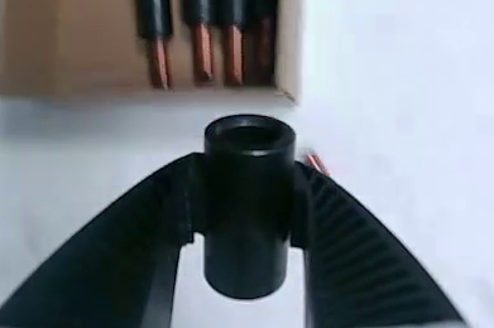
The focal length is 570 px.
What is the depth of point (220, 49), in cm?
31.5
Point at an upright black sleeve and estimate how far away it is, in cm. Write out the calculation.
Location: (248, 234)
Opposite edges: (248, 115), (248, 299)
Apparent size = 299 - 115 = 184 px
Actual size ≈ 4.4 cm
Depth = focal length × actual size / apparent size = 570 × 4.4 / 184 = 13.6 cm
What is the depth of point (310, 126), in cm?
30.4
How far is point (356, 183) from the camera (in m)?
0.30
